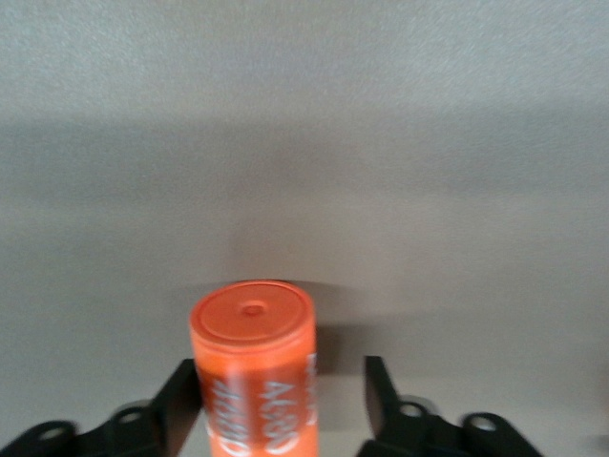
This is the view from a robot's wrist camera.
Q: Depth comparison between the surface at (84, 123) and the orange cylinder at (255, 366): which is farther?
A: The surface at (84, 123).
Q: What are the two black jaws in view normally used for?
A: They are used for gripping and holding objects.
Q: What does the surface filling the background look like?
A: Smooth, plain and grey
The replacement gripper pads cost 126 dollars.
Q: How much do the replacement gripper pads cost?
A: 126 dollars
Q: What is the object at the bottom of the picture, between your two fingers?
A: An orange cylinder with white lettering
